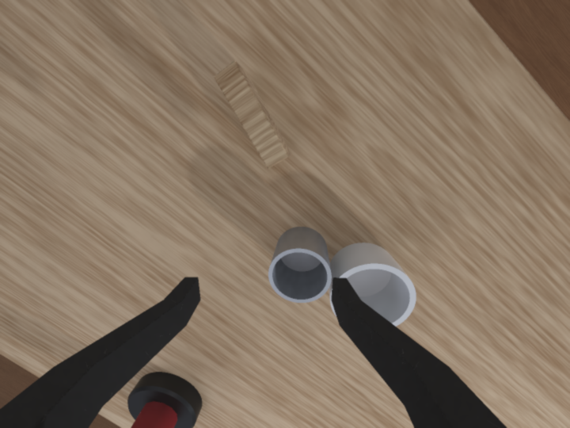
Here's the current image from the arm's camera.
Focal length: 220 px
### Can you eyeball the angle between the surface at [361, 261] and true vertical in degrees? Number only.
1

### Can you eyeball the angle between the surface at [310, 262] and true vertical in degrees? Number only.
90

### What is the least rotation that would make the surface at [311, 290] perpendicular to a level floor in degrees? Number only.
0

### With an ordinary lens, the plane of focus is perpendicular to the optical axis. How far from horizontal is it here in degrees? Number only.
20

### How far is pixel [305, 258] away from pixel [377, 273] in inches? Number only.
2.6

